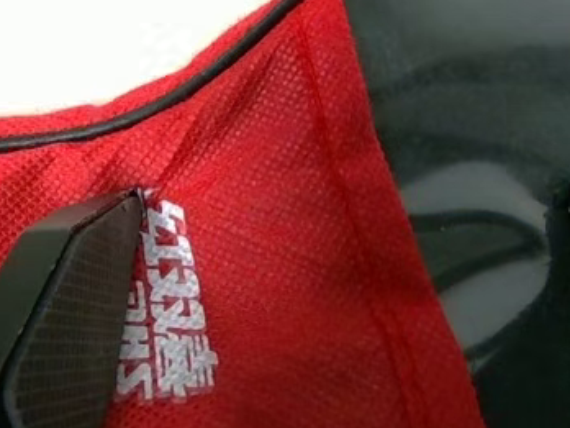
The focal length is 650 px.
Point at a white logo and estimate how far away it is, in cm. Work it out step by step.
Position in the image: (176, 300)
Edge pixels: (163, 400), (186, 216)
Size in pixels = sqrt((186 - 163)^2 + (400 - 216)^2) = 185 px
Real size: about 2.7 cm
Depth = focal length * real size / size in pixels = 650 * 2.7 / 185 = 9.5 cm
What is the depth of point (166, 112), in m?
0.105
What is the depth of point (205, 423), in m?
0.088
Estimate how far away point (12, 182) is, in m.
0.099
